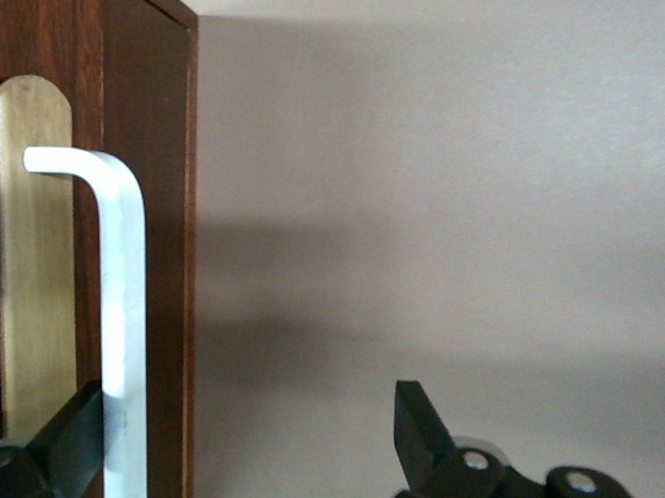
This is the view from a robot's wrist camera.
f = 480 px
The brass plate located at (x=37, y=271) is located 8 centimetres from the end effector's fingertips.
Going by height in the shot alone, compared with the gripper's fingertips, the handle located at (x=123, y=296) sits higher.
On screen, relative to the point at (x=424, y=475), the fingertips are higher.
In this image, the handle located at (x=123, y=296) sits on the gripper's left.
